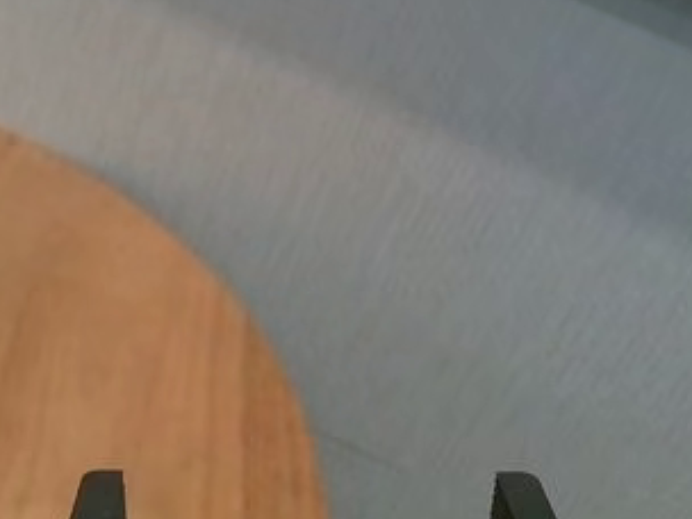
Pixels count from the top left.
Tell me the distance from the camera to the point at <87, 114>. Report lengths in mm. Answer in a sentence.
In camera coordinates, the point at <87, 114> has a depth of 562 millimeters.
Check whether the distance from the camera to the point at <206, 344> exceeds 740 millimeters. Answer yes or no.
no
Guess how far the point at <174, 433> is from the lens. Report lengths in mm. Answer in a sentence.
The point at <174, 433> has a depth from the camera of 386 millimeters.
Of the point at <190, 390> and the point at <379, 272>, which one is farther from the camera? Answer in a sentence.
Between the point at <190, 390> and the point at <379, 272>, the one that lies farther from the camera is the point at <379, 272>.
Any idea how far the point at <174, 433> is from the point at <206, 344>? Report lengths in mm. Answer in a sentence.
The point at <206, 344> lies at a distance from the point at <174, 433> of about 74 millimeters.
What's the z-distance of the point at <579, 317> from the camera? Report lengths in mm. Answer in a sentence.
Along the camera's viewing axis, the point at <579, 317> is 564 millimeters out.
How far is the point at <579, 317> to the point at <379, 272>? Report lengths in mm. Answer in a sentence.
Taking depth into account, the point at <579, 317> and the point at <379, 272> are 124 millimeters apart.
